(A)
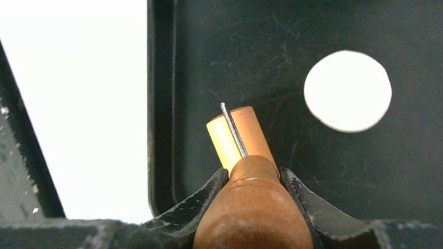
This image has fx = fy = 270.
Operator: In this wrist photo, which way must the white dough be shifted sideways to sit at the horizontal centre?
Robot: left
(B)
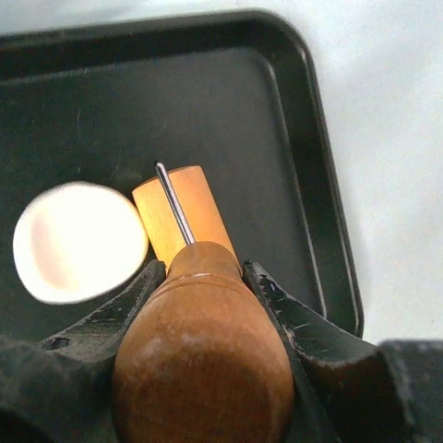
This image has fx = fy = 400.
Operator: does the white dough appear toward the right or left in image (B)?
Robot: left
